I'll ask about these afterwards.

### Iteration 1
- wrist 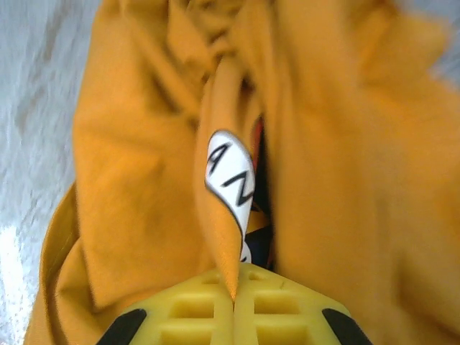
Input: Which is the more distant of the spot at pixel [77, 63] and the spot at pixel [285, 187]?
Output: The spot at pixel [77, 63] is further.

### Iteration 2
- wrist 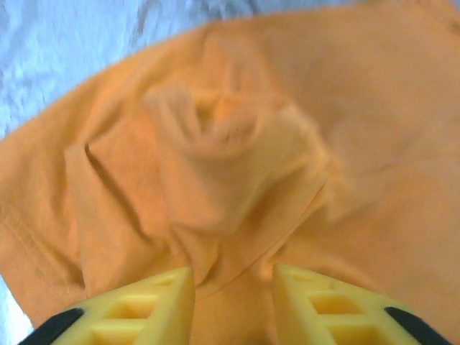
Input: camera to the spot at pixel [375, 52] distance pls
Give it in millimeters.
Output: That's 323 mm.
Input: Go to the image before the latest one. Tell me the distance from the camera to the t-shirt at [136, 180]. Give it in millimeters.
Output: Roughly 135 mm from the viewpoint.
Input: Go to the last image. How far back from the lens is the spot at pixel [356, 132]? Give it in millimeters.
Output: Approximately 257 mm.
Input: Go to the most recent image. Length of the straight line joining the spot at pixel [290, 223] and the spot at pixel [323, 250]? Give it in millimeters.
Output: Estimated: 37 mm.
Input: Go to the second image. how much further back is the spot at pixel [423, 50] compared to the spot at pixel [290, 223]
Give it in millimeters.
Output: It's 165 mm deeper.
